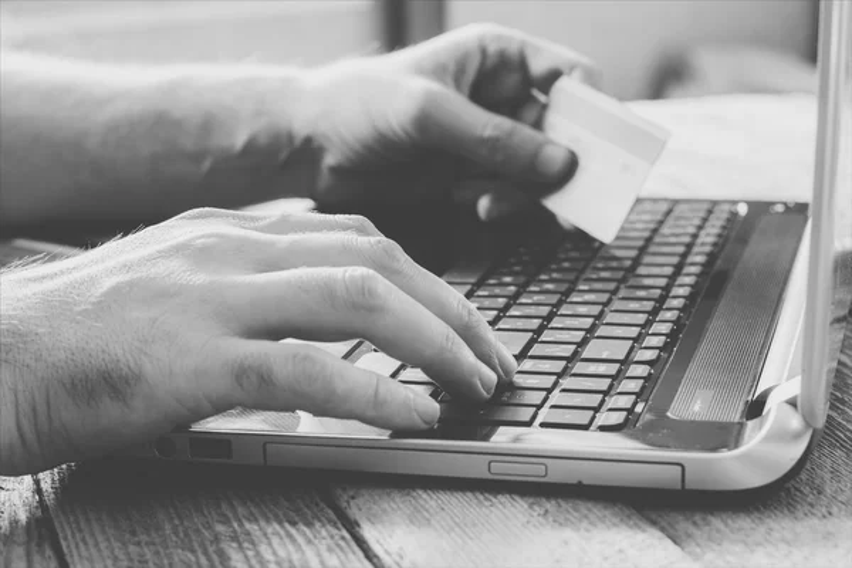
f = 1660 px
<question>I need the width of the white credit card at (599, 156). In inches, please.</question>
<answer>Approximately 3.0 inches</answer>
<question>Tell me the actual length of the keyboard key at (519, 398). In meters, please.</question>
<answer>Approximately 0.021 meters</answer>
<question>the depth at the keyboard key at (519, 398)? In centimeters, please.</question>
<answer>Approximately 59.9 centimeters</answer>
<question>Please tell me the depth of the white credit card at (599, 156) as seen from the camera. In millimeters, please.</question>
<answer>Approximately 833 millimeters</answer>
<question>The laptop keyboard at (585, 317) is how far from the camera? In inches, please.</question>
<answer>Approximately 27.0 inches</answer>
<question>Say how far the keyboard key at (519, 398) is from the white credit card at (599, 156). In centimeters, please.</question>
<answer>Approximately 26.2 centimeters</answer>
